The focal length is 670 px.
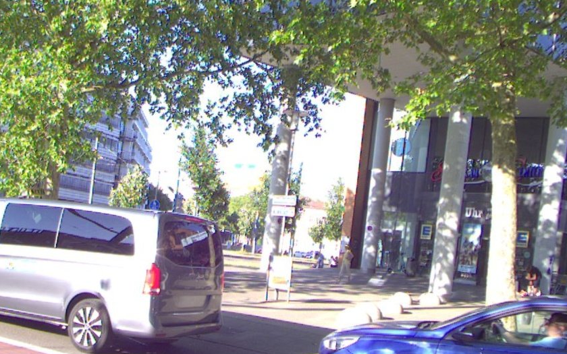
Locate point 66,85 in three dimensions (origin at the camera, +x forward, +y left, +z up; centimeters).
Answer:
(1909, 632, 256)

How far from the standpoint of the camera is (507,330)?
6.72m

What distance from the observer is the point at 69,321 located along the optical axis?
8.29 m

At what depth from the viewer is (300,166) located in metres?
50.0

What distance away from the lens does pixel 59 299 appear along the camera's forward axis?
27.1 ft

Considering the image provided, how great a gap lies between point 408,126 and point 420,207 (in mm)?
25315

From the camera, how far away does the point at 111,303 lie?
789 centimetres

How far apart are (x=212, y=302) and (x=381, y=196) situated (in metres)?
29.8

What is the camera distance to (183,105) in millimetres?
23004

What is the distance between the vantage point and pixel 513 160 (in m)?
14.1

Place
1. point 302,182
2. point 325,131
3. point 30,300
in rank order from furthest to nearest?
point 302,182, point 325,131, point 30,300

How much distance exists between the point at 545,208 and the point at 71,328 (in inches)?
1062

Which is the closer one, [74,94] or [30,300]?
[30,300]

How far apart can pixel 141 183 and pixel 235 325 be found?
40944 mm

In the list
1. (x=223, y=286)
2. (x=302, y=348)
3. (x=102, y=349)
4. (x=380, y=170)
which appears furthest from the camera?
(x=380, y=170)

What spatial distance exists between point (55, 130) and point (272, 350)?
8777 millimetres

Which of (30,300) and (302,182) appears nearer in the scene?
(30,300)

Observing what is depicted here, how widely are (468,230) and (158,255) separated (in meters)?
30.7

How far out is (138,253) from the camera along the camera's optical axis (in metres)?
7.89

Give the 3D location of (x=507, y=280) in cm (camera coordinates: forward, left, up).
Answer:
(1367, -436, -199)

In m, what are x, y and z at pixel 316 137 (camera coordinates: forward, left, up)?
(24.71, -1.13, 1.34)

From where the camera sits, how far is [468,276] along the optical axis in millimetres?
35935
